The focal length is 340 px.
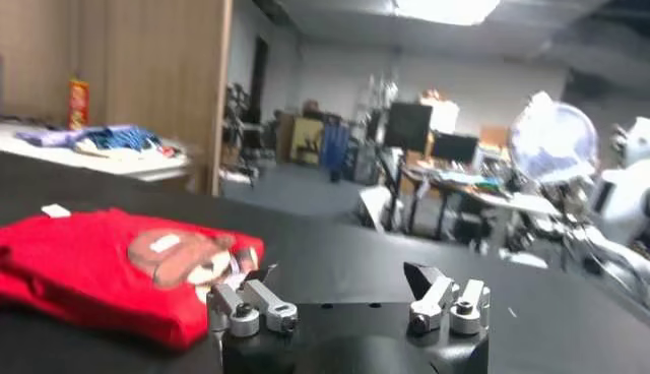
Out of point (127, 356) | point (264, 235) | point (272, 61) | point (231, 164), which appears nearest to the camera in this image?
point (127, 356)

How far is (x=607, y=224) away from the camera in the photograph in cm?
155.8

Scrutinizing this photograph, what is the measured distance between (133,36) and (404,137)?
5.349 feet

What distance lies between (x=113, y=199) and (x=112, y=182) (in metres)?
0.134

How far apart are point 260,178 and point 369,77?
3.650m

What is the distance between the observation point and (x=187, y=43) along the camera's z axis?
4.908ft

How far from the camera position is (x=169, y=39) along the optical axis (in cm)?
148.5

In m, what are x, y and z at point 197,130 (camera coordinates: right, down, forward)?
(-0.618, -0.294, 1.586)

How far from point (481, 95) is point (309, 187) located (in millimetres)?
4244

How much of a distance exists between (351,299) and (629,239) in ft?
5.817

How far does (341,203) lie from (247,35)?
4592mm

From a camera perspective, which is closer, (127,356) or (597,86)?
(127,356)

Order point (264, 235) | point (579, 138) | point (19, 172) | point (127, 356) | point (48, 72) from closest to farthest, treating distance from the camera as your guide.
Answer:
point (127, 356) < point (264, 235) < point (19, 172) < point (579, 138) < point (48, 72)

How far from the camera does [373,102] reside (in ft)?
24.345

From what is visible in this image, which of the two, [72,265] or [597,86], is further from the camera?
[597,86]

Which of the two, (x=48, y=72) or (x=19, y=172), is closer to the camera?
(x=19, y=172)

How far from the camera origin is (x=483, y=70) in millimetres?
6754

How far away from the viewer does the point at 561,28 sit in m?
5.169

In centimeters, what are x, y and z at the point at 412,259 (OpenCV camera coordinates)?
(14.9, 11.7, 58.3)

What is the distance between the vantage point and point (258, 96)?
773.5 cm

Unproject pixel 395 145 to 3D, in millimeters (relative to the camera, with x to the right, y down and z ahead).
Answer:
(470, -321, 2308)

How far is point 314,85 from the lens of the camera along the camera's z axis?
7534mm

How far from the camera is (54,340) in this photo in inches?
10.64
